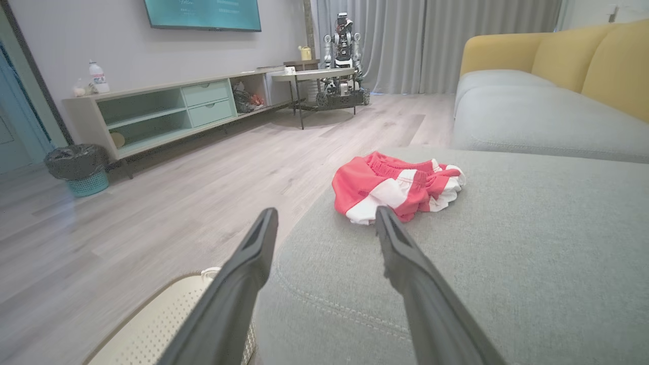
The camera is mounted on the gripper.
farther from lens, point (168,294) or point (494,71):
point (494,71)
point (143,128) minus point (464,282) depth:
1.58 meters
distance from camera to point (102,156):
1.42 meters
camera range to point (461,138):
0.83 meters
